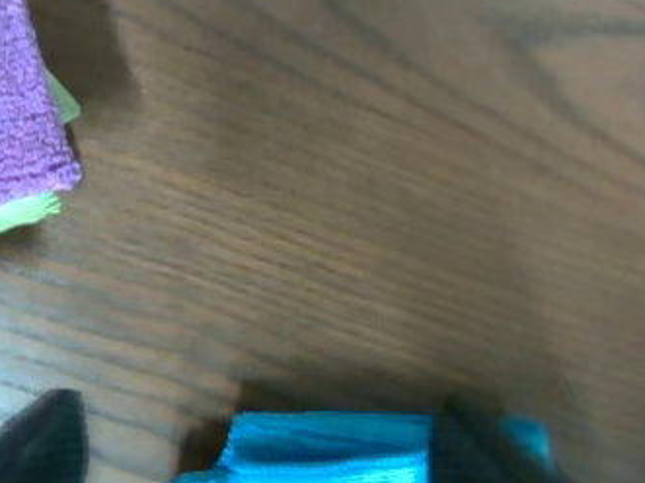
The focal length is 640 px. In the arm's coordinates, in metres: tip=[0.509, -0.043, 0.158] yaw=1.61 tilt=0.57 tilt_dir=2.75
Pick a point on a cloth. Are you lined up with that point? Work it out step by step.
Cloth: pixel (316, 480)
Going straight down, the gripper lands at: (141, 304)
Error right in the image ≈ 0.060 m
Error up in the image ≈ -0.059 m
Image right, in the arm's axes = (cos(yaw), sin(yaw)) = (cos(1.61), sin(1.61)) = (-0.039, 0.999)
Image up, in the arm's axes = (-sin(yaw), cos(yaw)) = (-0.999, -0.039)
Move = error right × image right + error up × image up = 0.060 × (-0.039, 0.999) + (-0.059) × (-0.999, -0.039) = (0.057, 0.062) m
Goal = tip + move = (0.509, -0.043) + (0.057, 0.062) = (0.566, 0.019) m
Length of the move = √(0.057² + 0.062²) = 0.084 m
Lined up (within 0.02 m)? 0.084 ≥ 0.02, so no
